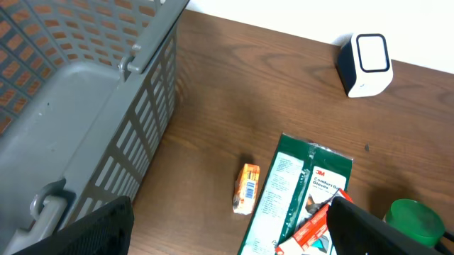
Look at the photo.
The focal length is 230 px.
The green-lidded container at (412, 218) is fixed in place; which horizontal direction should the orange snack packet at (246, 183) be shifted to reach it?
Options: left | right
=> right
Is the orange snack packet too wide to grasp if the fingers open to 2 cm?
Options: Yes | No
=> Yes
